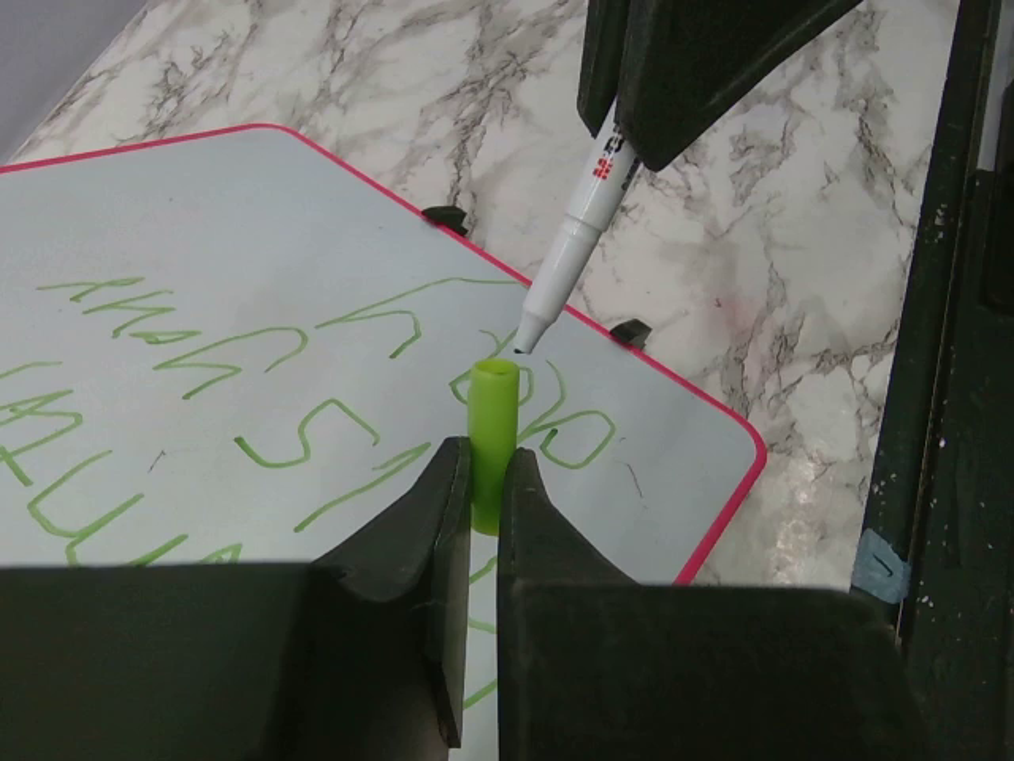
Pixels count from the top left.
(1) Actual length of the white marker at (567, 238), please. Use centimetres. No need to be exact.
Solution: Maybe 5 centimetres.
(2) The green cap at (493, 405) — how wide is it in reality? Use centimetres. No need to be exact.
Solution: Maybe 1 centimetre.
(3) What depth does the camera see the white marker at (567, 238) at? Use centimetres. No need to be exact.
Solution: 12 centimetres.
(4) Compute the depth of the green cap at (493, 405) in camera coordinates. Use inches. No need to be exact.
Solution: That's 5 inches.
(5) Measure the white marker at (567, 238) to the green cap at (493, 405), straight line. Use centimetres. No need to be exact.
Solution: I'd say 4 centimetres.
